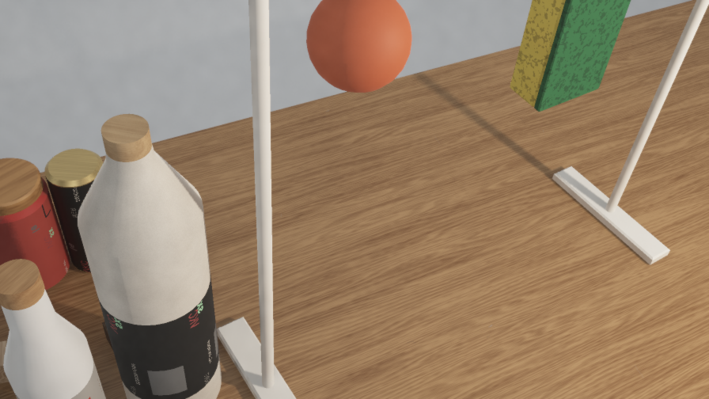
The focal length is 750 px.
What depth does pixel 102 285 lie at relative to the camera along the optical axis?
54.7cm

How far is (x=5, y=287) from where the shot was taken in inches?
19.31

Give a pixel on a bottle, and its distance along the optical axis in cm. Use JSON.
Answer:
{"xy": [151, 268], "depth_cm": 52.3}

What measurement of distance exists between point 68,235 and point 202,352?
0.719 ft

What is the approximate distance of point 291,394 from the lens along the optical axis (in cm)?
69.4

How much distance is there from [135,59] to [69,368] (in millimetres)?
2038

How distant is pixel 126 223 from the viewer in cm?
50.5

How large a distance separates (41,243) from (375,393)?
35.1 centimetres

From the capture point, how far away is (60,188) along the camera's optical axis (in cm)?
70.0

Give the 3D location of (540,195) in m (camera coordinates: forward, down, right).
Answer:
(0.920, -0.004, 0.228)

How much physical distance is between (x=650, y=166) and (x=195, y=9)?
2.04m

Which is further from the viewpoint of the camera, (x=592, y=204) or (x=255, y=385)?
(x=592, y=204)

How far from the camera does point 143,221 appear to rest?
1.661ft

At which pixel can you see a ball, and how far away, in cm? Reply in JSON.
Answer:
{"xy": [358, 43], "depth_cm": 44.5}

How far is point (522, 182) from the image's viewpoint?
36.82 inches

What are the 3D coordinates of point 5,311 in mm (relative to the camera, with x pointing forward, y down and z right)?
(504, 75, -233)

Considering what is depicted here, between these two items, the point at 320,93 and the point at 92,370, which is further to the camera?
the point at 320,93

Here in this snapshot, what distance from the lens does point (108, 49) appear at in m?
2.47

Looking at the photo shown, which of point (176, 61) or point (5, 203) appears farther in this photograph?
point (176, 61)
